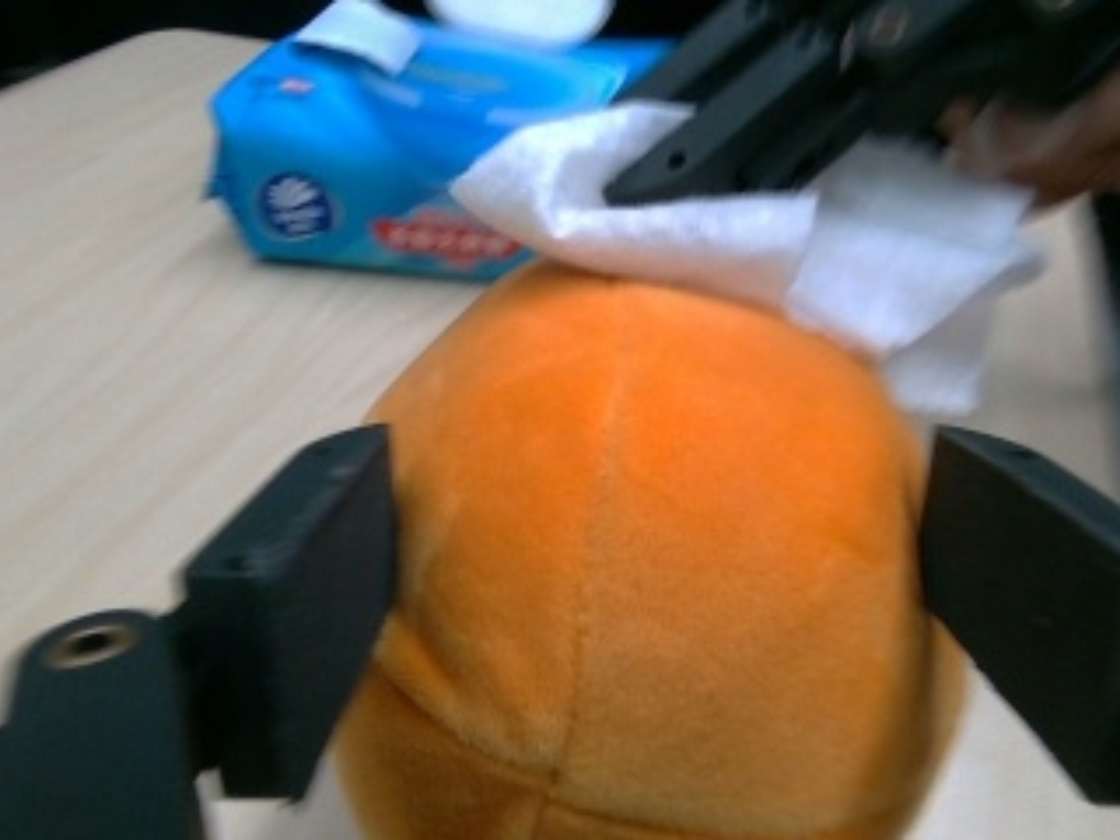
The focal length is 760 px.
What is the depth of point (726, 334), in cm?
11.1
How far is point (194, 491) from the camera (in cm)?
24.1
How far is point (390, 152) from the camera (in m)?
0.284
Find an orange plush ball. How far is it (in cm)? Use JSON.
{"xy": [666, 670], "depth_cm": 7.4}
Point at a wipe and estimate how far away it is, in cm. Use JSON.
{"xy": [883, 253], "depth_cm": 14.4}
